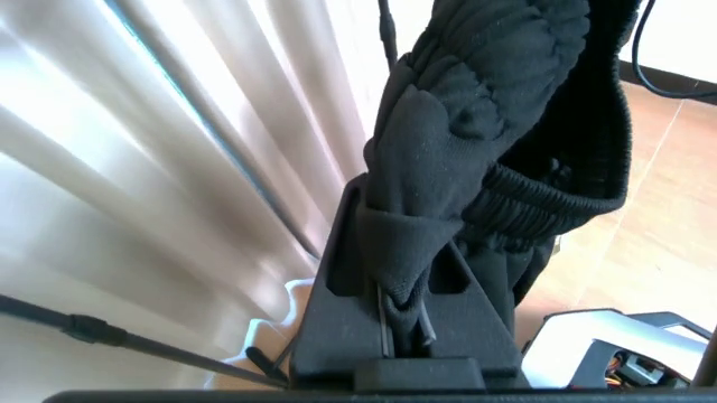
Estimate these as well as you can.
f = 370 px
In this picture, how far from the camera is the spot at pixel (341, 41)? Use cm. About 92.3 cm.
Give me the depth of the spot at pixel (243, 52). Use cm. About 75.3 cm.
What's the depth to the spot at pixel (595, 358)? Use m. About 0.854 m.
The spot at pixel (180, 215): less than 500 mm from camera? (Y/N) N.
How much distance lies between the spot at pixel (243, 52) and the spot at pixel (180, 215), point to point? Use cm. About 38.5 cm.
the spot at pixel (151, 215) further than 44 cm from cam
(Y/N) Y.
